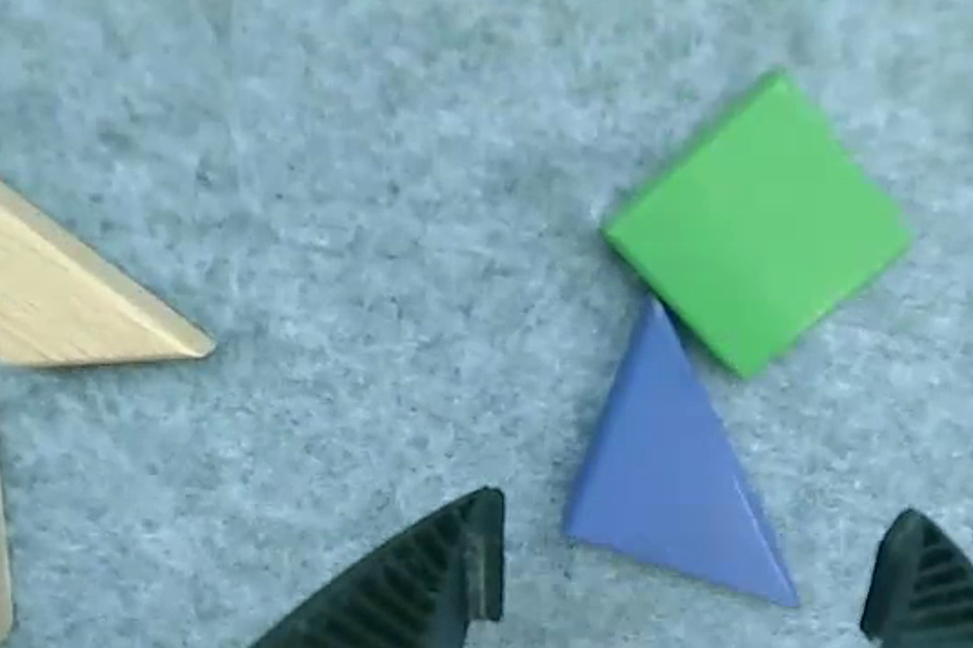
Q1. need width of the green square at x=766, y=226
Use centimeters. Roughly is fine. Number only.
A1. 3

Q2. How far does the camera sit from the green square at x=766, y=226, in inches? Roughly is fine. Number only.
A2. 5

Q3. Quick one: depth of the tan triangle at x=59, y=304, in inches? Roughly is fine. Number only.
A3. 5

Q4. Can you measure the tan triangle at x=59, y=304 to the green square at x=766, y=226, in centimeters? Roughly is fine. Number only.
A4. 11

